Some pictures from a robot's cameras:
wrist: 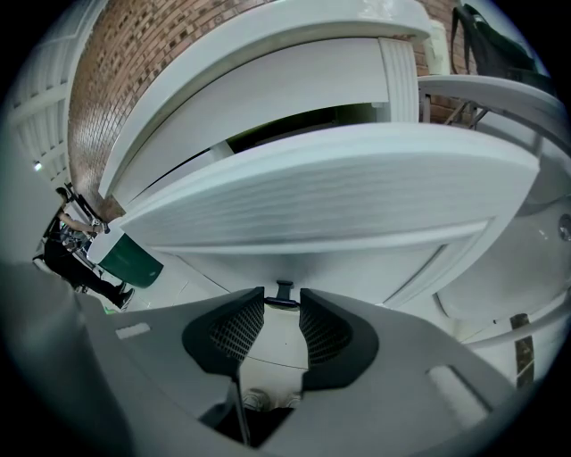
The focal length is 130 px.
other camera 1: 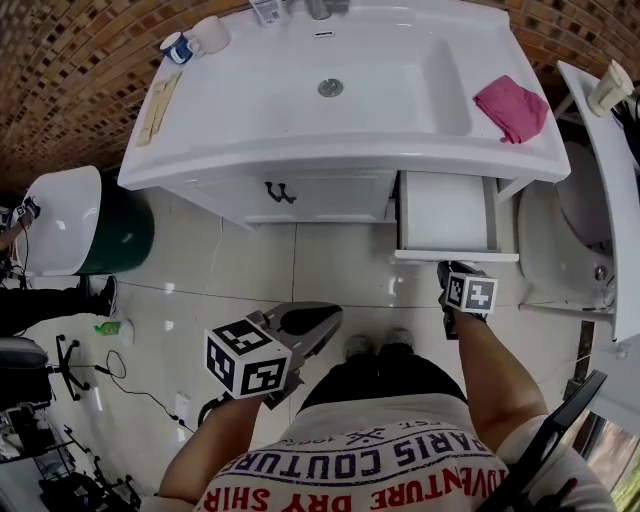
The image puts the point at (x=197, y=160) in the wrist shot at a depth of 23 cm.
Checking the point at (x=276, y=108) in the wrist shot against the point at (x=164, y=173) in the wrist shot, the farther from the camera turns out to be the point at (x=164, y=173) in the wrist shot.
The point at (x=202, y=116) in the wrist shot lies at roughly 17 cm from the camera.
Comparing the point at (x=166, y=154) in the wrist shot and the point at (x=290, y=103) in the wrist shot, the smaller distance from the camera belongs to the point at (x=290, y=103) in the wrist shot.
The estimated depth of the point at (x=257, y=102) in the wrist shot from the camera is 15 cm.
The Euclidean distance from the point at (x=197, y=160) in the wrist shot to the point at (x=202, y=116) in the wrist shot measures 9 cm.
